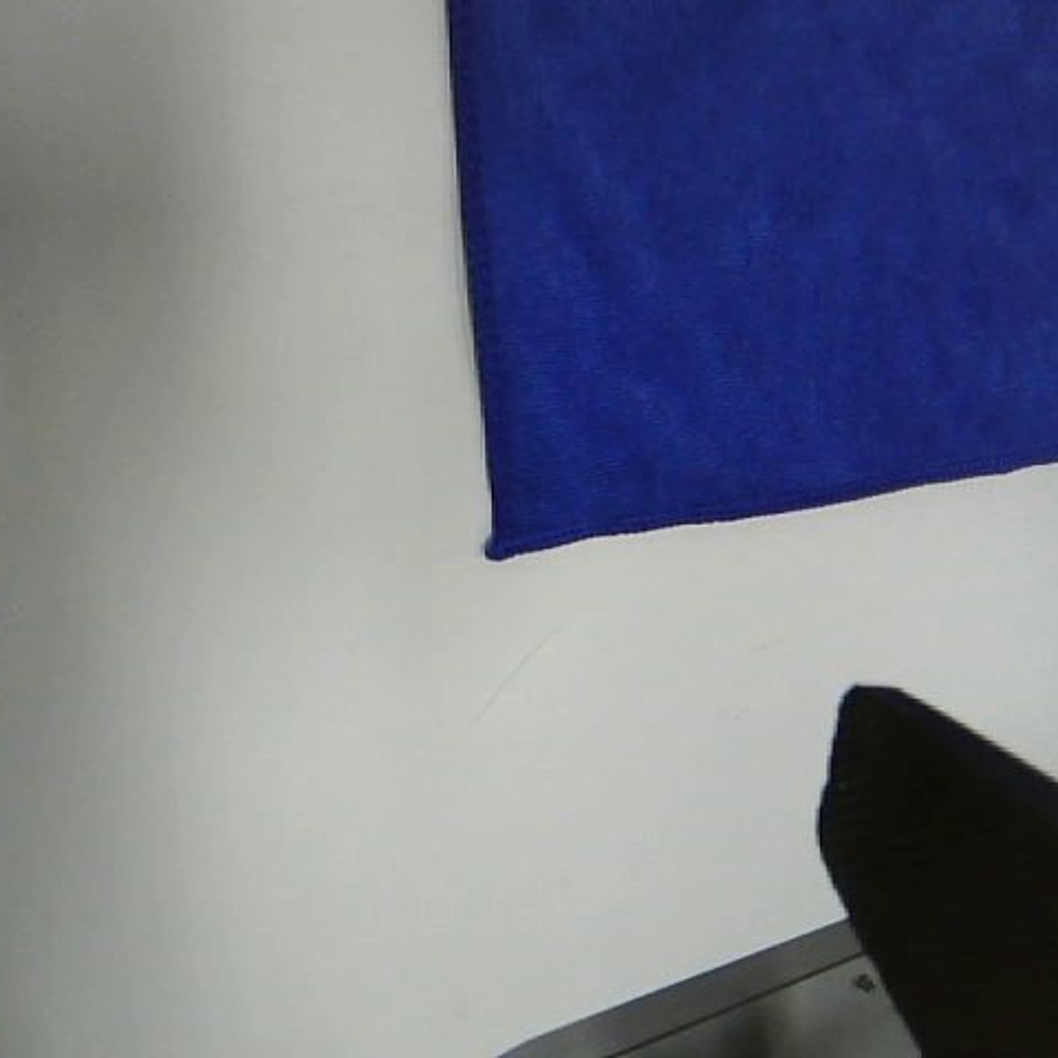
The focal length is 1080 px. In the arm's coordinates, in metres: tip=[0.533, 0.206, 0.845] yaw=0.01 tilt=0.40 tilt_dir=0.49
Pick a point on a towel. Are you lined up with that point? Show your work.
Towel: at (772, 245)
Where the gripper would land: (190, 534)
Gap right in the picture ≈ 0.144 m
Gap up in the picture ≈ 0.063 m
Picture right, in the arm's axes = (cos(yaw), sin(yaw)) = (cos(0.01), sin(0.01)) = (1.000, 0.010)
Picture up, in the arm's axes = (-sin(yaw), cos(yaw)) = (-0.010, 1.000)
Move = gap right × picture right + gap up × picture up = 0.144 × (1.000, 0.010) + 0.063 × (-0.010, 1.000) = (0.143, 0.064) m
Target = tip + move = (0.533, 0.206) + (0.143, 0.064) = (0.676, 0.270) m
Distance to move = √(0.143² + 0.064²) = 0.157 m
Lined up (within 0.02 m)? 0.157 ≥ 0.02, so no
